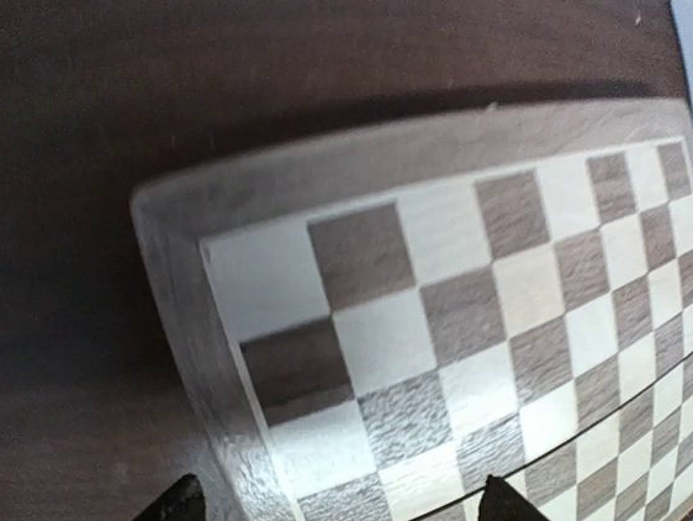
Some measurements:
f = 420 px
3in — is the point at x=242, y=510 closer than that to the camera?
no
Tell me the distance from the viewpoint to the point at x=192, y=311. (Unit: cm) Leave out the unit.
12.1
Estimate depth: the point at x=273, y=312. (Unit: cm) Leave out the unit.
12.6
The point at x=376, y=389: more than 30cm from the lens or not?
no
